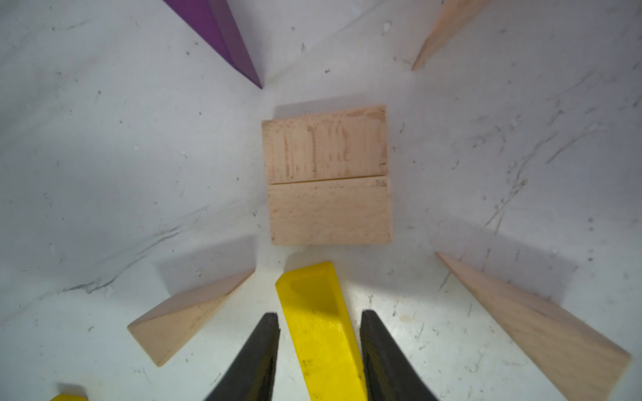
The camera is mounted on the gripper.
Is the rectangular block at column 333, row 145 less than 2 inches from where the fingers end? No
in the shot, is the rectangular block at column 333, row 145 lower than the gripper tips No
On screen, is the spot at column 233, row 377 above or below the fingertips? Below
